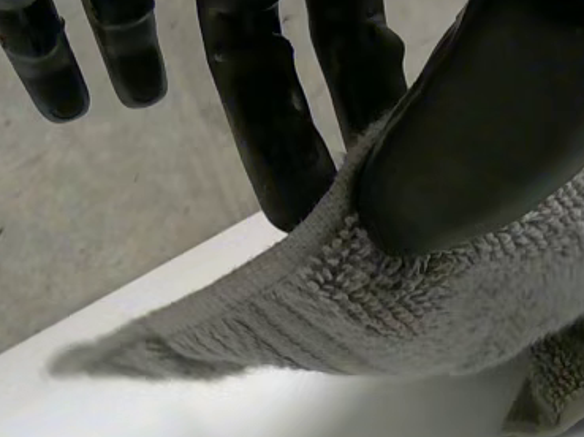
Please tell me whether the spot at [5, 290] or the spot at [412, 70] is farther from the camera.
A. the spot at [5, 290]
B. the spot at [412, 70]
B. the spot at [412, 70]
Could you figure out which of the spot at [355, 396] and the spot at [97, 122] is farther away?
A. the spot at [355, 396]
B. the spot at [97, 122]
B. the spot at [97, 122]
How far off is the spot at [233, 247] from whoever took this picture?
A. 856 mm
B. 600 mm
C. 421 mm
B. 600 mm
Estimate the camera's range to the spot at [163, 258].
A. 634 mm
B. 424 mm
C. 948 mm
A. 634 mm
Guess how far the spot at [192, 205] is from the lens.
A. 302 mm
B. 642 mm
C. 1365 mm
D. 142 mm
B. 642 mm
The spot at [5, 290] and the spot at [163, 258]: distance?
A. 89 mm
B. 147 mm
B. 147 mm
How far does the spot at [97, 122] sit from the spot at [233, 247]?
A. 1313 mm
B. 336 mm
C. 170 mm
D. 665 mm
C. 170 mm
